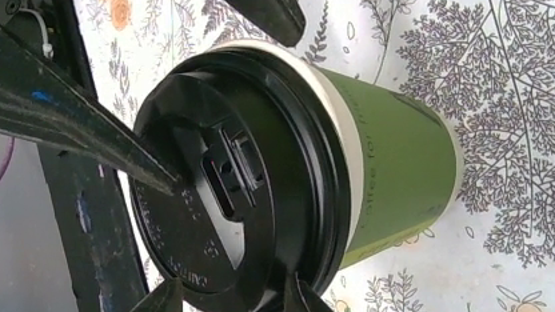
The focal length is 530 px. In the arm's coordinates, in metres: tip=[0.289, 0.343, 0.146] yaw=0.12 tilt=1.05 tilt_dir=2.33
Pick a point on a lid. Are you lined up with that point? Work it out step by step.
Lid: pixel (259, 214)
Where the gripper would land if it went straight down: (248, 287)
Offset right in the picture ~ 0.008 m
Offset up in the picture ~ 0.021 m
Picture right, in the arm's axes = (cos(yaw), sin(yaw)) = (cos(0.12), sin(0.12)) = (0.993, 0.120)
Picture up, in the arm's axes = (-sin(yaw), cos(yaw)) = (-0.120, 0.993)
Move = offset right * picture right + offset up * picture up = 0.008 * (0.993, 0.120) + 0.021 * (-0.120, 0.993) = (0.005, 0.022) m
New position = tip + move = (0.289, 0.343) + (0.005, 0.022) = (0.294, 0.365) m
Length of the move = sqrt(0.005**2 + 0.022**2) = 0.023 m
Lined up (within 0.02 m)? 0.023 >= 0.02, so no
